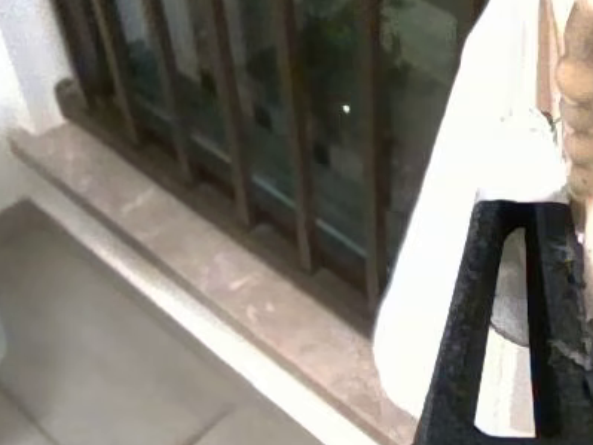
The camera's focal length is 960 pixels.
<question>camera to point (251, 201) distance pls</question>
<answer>143 cm</answer>
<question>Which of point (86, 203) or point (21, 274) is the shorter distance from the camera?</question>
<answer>point (86, 203)</answer>
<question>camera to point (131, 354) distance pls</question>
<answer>173 cm</answer>
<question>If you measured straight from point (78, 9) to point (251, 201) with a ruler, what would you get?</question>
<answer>40 cm</answer>
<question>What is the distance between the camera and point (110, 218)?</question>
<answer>159 cm</answer>
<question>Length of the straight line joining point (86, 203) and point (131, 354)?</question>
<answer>27 cm</answer>
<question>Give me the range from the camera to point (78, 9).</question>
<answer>154 cm</answer>
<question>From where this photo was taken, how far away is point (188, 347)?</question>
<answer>170 cm</answer>
